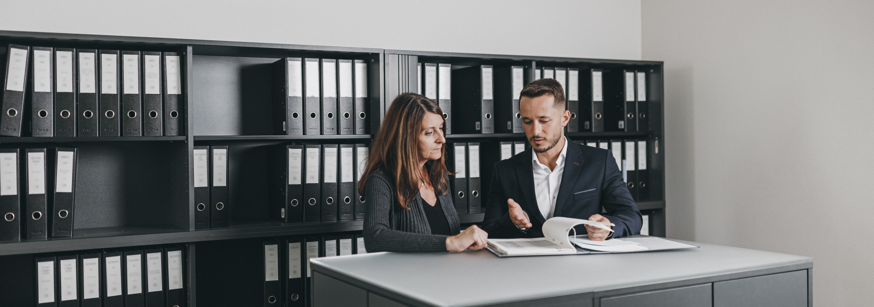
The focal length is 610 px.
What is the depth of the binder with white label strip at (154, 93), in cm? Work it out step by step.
Opposite edges: (151, 51), (153, 136)
Actual size ~ 28.8 cm
Size in pixels = sqrt((153 - 151)**2 + (136 - 51)**2) = 85 px
Distance = focal length * actual size / size in pixels = 610 * 28.8 / 85 = 206.7 cm
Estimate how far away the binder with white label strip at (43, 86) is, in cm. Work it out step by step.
Opposite edges: (42, 47), (42, 136)
Actual size ~ 28.3 cm
Size in pixels = 136 - 47 = 89 px
Distance = focal length * actual size / size in pixels = 610 * 28.3 / 89 = 194.0 cm
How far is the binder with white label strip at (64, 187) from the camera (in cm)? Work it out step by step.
Opposite edges: (66, 148), (62, 237)
Actual size ~ 29.1 cm
Size in pixels = sqrt((66 - 62)**2 + (237 - 148)**2) = 89 px
Distance = focal length * actual size / size in pixels = 610 * 29.1 / 89 = 199.4 cm
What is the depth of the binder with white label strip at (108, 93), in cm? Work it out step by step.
Opposite edges: (109, 50), (109, 136)
Actual size ~ 28.6 cm
Size in pixels = 136 - 50 = 86 px
Distance = focal length * actual size / size in pixels = 610 * 28.6 / 86 = 202.9 cm
